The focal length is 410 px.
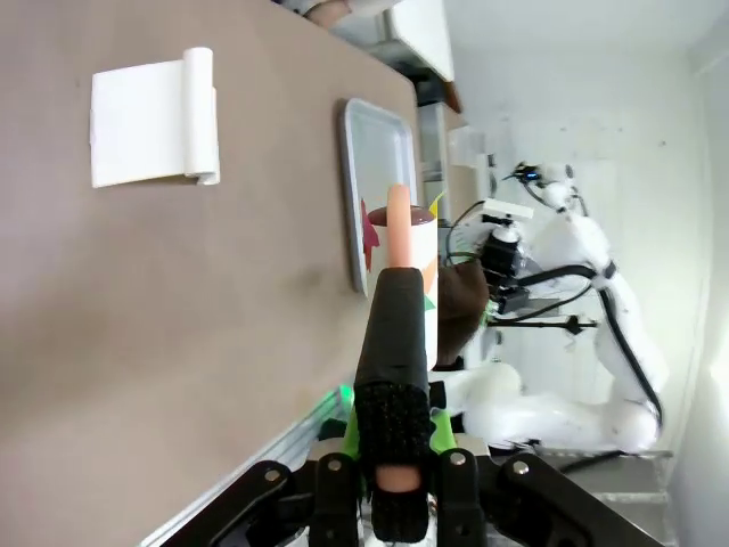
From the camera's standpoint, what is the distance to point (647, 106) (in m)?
2.809

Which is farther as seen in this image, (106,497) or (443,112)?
(443,112)

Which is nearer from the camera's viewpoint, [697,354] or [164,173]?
[164,173]

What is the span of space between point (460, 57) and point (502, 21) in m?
0.644

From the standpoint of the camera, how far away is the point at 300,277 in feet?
1.902

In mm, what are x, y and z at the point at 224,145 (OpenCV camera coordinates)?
(-160, -154, 438)

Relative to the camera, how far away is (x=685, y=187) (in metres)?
2.779

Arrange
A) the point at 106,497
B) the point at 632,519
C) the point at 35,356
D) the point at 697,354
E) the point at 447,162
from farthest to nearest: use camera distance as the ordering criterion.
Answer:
the point at 697,354 > the point at 632,519 > the point at 447,162 > the point at 106,497 > the point at 35,356

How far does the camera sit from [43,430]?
24.4 cm

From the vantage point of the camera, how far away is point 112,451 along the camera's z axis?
30.3cm

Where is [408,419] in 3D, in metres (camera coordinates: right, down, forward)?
(0.011, 0.035, 0.100)

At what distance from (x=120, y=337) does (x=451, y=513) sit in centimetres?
33.7

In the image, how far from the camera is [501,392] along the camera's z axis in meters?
0.866

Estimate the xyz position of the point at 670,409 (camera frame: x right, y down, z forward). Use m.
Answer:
(2.984, 1.270, 3.103)

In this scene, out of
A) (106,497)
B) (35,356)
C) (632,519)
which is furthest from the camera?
(632,519)

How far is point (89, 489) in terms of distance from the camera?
0.896ft

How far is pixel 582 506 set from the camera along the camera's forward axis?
7.9cm

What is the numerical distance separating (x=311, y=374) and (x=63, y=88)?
0.495 meters

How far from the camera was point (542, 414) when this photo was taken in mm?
797

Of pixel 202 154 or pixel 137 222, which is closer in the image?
pixel 202 154

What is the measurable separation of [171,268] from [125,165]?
11.7 cm

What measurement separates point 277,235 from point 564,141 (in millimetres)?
3552

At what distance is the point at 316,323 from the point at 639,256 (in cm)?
355.6
